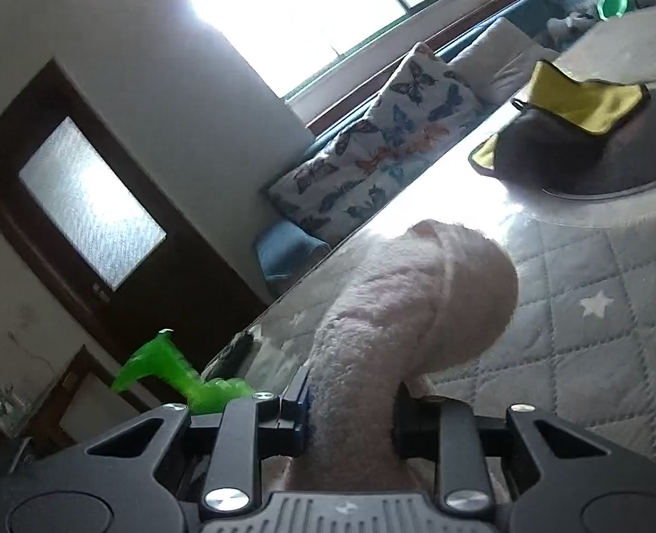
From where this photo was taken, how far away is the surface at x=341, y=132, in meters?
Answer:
Approximately 1.87 meters.
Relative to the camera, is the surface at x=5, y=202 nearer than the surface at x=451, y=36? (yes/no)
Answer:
Yes
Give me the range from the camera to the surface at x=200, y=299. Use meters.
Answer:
Looks like 2.21 meters.
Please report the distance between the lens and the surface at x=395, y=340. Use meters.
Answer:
Around 0.10 meters.
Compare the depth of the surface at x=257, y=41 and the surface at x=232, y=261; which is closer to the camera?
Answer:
the surface at x=232, y=261
